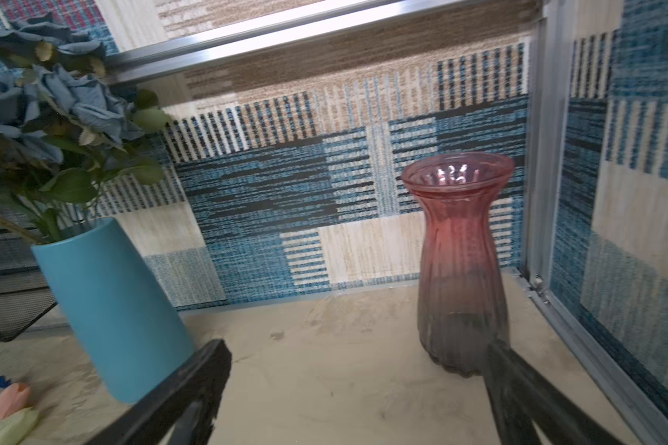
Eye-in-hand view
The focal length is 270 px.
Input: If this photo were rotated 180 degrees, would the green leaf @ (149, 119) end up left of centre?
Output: no
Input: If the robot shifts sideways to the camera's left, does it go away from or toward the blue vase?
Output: toward
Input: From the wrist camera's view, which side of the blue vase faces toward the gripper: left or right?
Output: right
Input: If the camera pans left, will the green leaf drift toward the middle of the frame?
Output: yes
